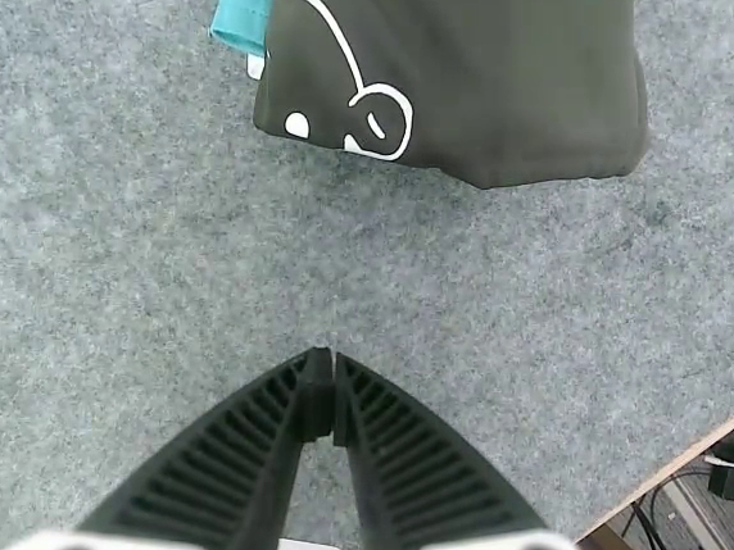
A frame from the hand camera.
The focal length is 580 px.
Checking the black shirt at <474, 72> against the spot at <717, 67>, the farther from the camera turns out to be the spot at <717, 67>.
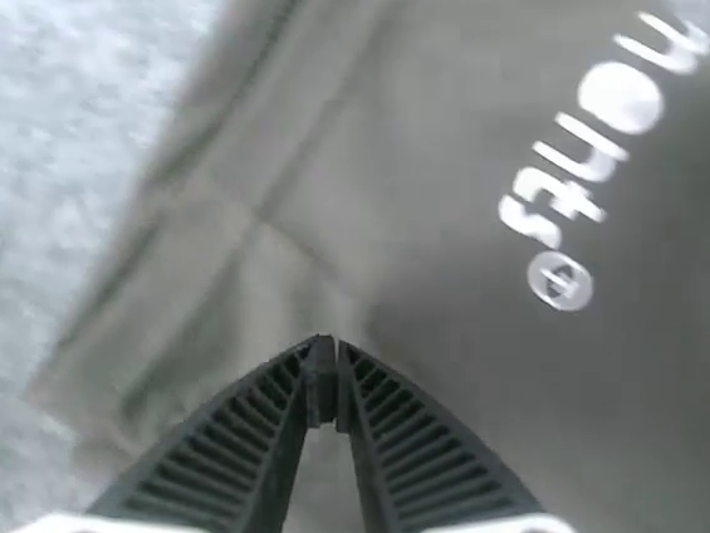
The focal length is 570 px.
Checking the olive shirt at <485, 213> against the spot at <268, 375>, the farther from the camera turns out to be the olive shirt at <485, 213>.
